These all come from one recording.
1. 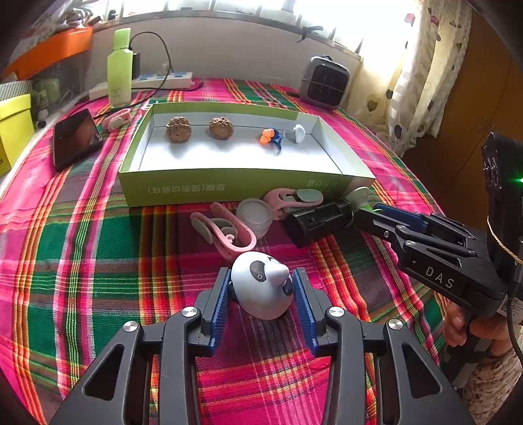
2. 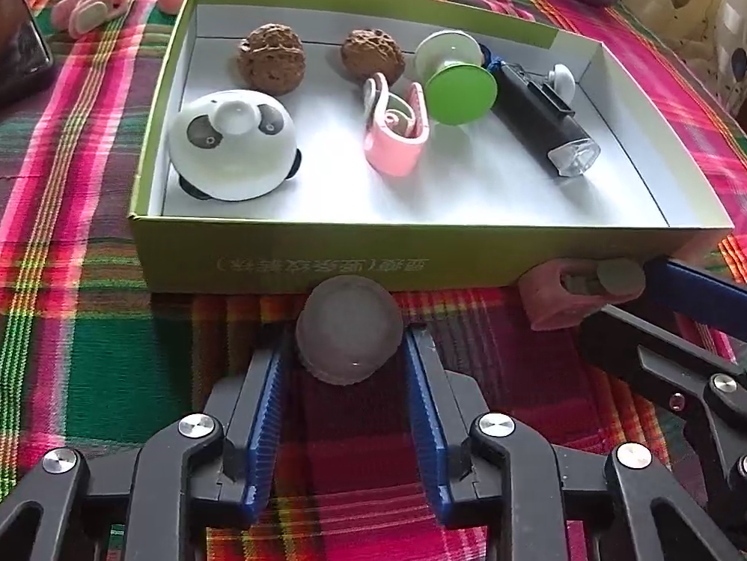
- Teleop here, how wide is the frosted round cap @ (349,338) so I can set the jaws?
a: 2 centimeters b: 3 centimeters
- b
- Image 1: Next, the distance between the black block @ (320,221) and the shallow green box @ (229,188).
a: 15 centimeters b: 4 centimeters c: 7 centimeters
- c
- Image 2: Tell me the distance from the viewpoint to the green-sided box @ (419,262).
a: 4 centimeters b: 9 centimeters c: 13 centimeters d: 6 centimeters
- c
